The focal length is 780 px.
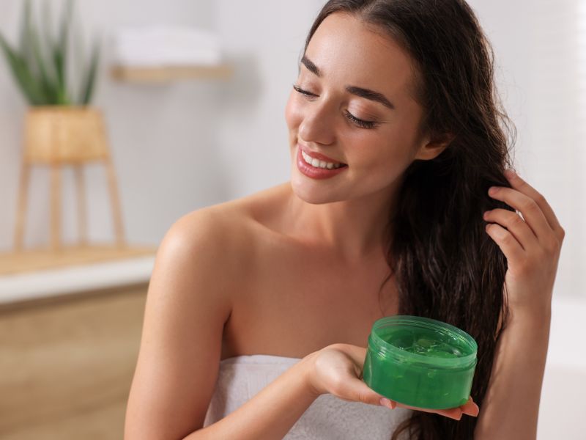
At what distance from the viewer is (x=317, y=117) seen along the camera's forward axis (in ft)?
3.65

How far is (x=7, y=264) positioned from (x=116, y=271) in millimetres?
373

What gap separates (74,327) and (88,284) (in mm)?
140

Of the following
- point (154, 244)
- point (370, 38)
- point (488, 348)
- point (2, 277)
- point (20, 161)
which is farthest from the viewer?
point (154, 244)

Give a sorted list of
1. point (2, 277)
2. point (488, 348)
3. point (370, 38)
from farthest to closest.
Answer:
point (2, 277), point (488, 348), point (370, 38)

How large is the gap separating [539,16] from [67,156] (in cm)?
164

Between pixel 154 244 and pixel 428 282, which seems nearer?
pixel 428 282

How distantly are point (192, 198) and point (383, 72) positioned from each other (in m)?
2.36

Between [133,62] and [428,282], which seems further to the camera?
[133,62]

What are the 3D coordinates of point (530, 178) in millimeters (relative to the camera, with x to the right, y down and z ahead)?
(793, -138, 2602)

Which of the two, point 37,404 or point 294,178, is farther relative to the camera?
point 37,404

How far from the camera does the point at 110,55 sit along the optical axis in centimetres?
305

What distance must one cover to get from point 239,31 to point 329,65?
2298 millimetres

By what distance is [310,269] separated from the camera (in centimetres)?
137

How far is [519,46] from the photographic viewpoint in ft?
8.34

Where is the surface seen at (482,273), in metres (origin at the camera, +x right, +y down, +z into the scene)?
(0.33, 0.09, 1.37)

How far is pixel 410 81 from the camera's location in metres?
1.15

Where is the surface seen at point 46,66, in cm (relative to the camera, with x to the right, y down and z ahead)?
(-90, -56, 285)

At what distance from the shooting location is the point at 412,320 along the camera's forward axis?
101 cm

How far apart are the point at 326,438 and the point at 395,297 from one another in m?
0.29

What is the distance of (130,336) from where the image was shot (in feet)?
8.45

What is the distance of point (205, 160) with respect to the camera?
344 centimetres

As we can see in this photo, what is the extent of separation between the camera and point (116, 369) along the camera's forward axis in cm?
255
